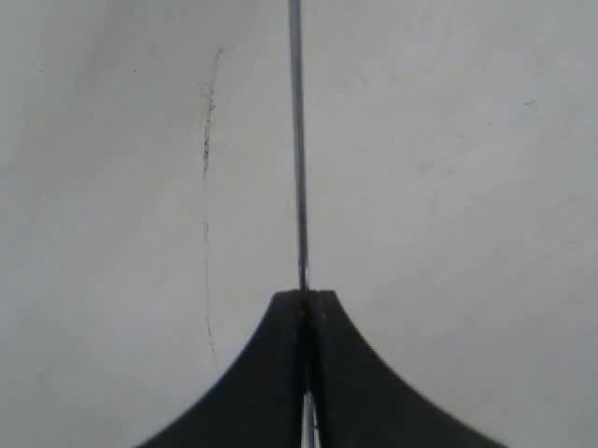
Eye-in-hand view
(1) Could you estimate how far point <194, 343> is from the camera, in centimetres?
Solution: 28.7
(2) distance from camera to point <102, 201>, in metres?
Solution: 0.266
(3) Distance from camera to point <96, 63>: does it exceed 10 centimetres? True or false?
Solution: True
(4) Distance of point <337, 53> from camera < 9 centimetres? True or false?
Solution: False
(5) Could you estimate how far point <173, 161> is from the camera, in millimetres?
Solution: 244
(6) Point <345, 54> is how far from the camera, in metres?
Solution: 0.202
